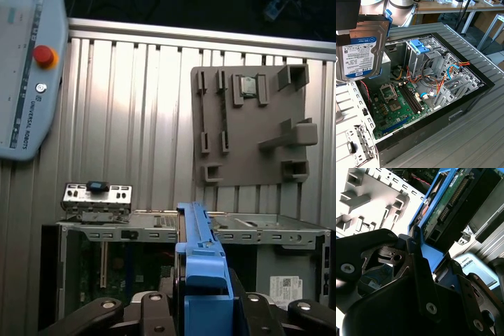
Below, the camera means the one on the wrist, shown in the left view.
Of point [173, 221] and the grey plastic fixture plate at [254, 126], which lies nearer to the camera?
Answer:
point [173, 221]
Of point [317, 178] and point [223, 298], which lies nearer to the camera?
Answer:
point [223, 298]
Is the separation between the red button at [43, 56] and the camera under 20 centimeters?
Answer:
nope
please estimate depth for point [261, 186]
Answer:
50.4 centimeters
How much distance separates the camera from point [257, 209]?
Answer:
50.3 centimeters
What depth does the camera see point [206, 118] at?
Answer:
49.4 centimeters
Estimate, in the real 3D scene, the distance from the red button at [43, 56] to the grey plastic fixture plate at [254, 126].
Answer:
37.3 centimeters
